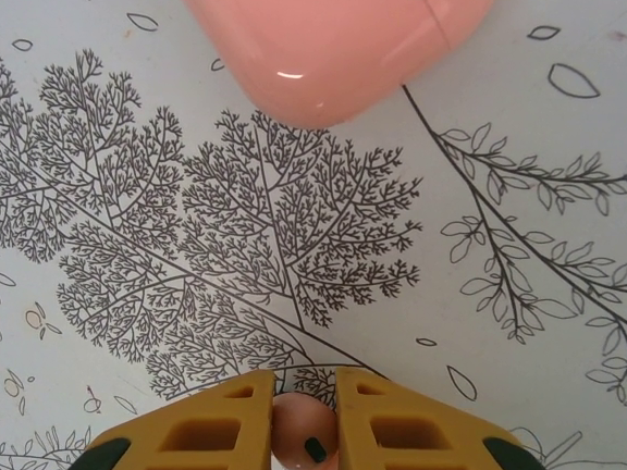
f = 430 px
Operator: How far is the small salmon-pink earbud near (307,445) from me, looking through this camera?
A) 5 centimetres
B) 9 centimetres
Robot: B
Operator: I'd like the distance from the camera to the spot at pixel (555,134).
A) 5 centimetres
B) 7 centimetres
Robot: B
Operator: Estimate depth: the closed pink case near (334,29).
A) 18 centimetres
B) 3 centimetres
C) 10 centimetres
D) 6 centimetres
Robot: D
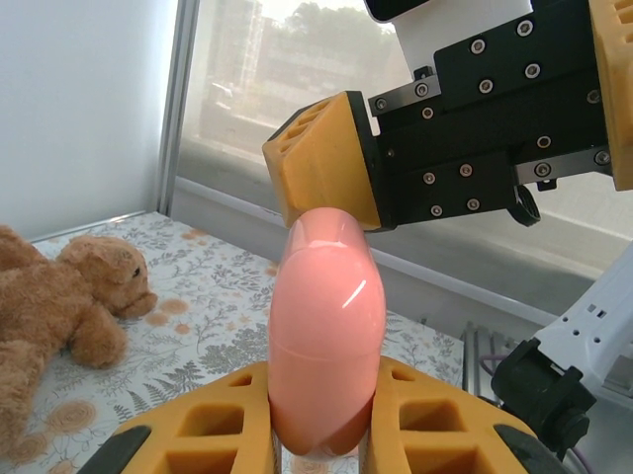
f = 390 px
Operator: How far is the pink charging case near (326,326) from me, looking through this camera?
A) 6 centimetres
B) 3 centimetres
Robot: A
Operator: I'd like the distance from the camera to the spot at pixel (271,330).
A) 4 centimetres
B) 12 centimetres
C) 7 centimetres
D) 2 centimetres
Robot: C
Operator: Estimate depth: the spot at pixel (342,386).
A) 6 centimetres
B) 9 centimetres
C) 14 centimetres
Robot: A
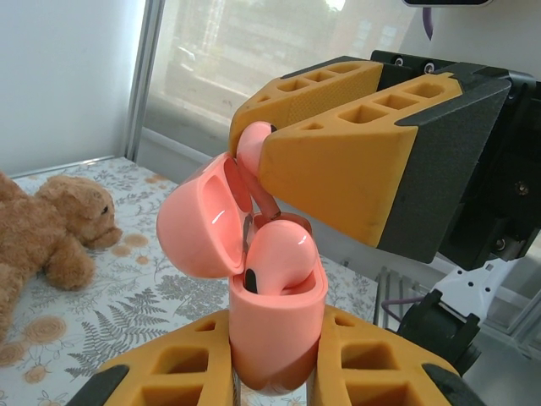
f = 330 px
Operator: How far is the spot at pixel (78,135) from me, looking through this camera?
A) 42 centimetres
B) 11 centimetres
C) 22 centimetres
D) 79 centimetres
Robot: D
Operator: I'd like the distance from the camera to the spot at pixel (243,152).
A) 10 centimetres
B) 19 centimetres
Robot: A
Operator: Estimate depth: the pink charging case near (275,339).
A) 10 centimetres
B) 6 centimetres
Robot: B
